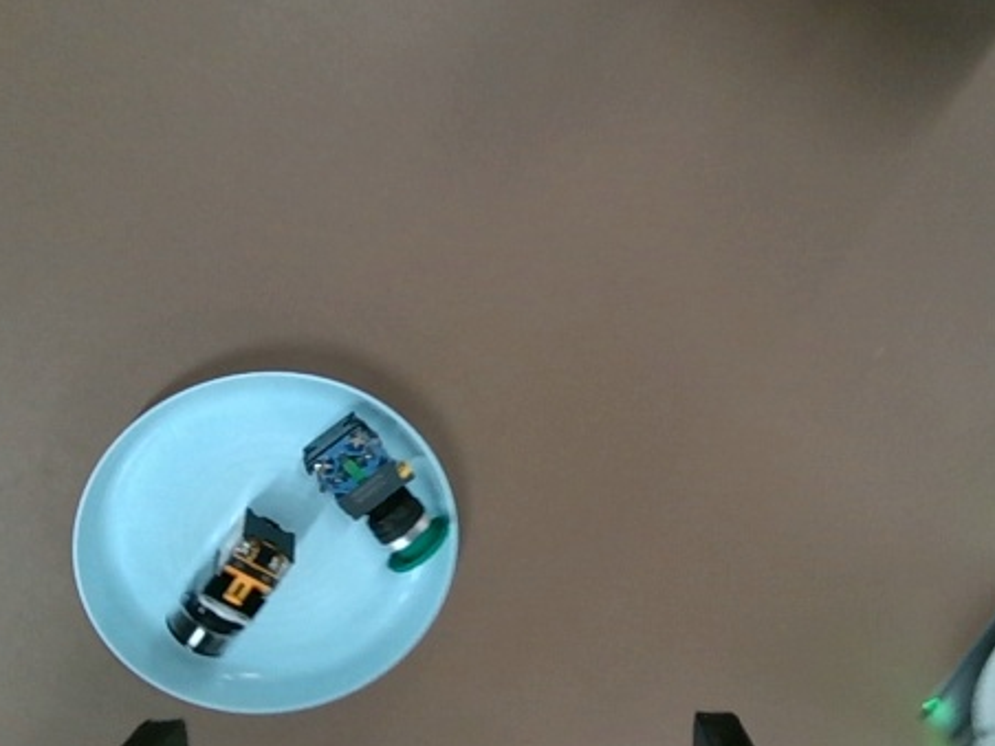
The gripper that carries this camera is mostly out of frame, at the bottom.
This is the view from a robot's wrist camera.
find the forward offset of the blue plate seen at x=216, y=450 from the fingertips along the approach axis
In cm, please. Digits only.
25.9
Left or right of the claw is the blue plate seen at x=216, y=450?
left
